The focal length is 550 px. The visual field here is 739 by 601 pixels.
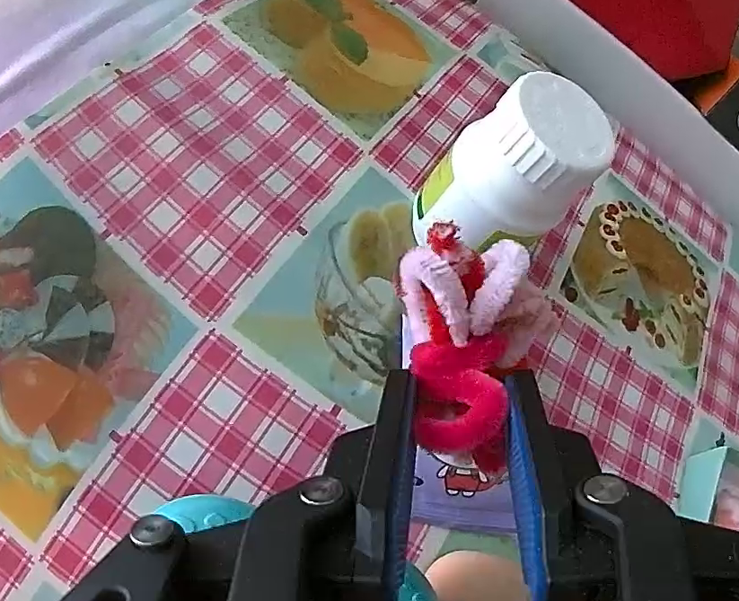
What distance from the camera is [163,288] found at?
217mm

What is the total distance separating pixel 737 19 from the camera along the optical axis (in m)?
0.392

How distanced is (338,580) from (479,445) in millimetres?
52

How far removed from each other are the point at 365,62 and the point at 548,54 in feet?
0.625

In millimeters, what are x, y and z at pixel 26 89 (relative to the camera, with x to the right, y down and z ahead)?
(-173, -96, 218)

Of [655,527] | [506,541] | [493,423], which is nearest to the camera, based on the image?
[655,527]

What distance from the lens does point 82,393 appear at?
0.622ft

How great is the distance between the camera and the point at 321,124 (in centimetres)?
27.5

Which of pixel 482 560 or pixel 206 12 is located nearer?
pixel 482 560

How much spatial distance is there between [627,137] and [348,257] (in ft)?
0.803

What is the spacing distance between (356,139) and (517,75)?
0.143m

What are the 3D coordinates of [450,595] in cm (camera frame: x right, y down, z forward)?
(2.7, 11.5, 19.1)

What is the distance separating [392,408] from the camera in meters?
0.100

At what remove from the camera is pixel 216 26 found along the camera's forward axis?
0.273 meters

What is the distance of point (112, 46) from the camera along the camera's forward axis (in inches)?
9.65

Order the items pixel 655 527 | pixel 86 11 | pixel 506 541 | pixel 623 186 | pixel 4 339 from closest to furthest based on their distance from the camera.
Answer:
pixel 655 527 → pixel 4 339 → pixel 506 541 → pixel 86 11 → pixel 623 186

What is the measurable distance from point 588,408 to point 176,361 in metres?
0.198

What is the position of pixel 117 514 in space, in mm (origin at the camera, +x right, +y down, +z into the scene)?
(-95, 80, 179)

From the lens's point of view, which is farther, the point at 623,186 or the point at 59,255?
the point at 623,186

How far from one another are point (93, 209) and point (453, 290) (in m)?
0.169

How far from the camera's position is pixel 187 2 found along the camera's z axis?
0.895 feet

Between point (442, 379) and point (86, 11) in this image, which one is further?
point (86, 11)

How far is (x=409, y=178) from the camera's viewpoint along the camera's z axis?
11.17 inches
